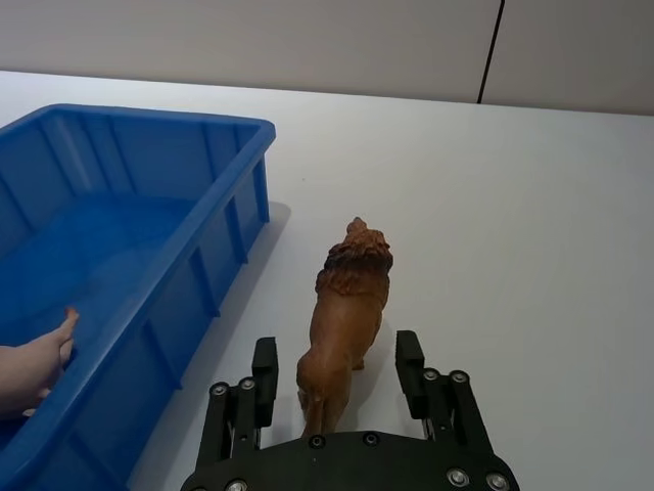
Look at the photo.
whether the spot at [454, 258] is farther from the viewer than the brown lion doll @ [347, 291] -> Yes.
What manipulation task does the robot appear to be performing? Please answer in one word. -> Grasping
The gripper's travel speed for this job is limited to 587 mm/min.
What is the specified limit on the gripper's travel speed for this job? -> 587 mm/min
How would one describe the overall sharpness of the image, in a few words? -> Reasonably sharp, slightly soft
What is the distance between the camera and the spot at [287, 161] (cm)? -> 38.4
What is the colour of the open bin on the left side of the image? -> Blue
